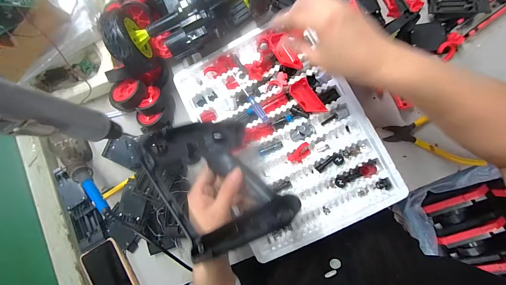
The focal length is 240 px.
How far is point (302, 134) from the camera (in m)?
0.38
